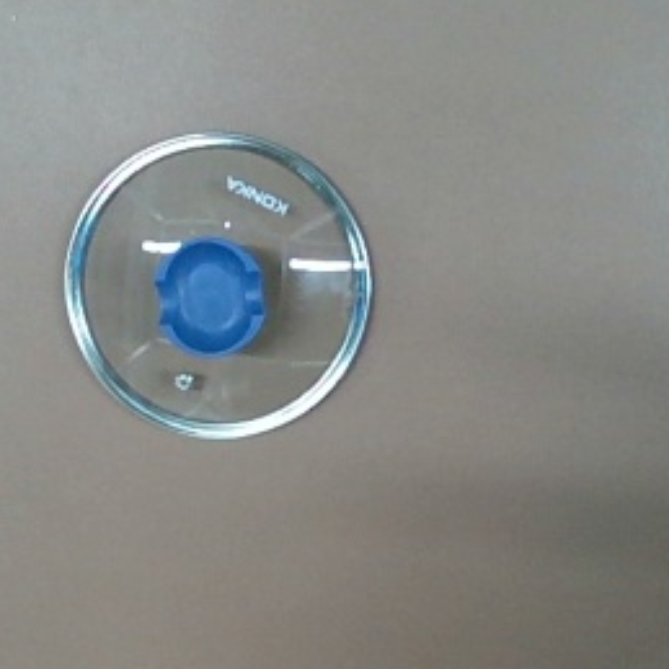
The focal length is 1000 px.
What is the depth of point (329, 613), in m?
0.615
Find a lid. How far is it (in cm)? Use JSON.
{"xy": [218, 264], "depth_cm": 51.1}
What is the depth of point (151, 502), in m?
0.605
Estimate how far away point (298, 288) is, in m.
0.568
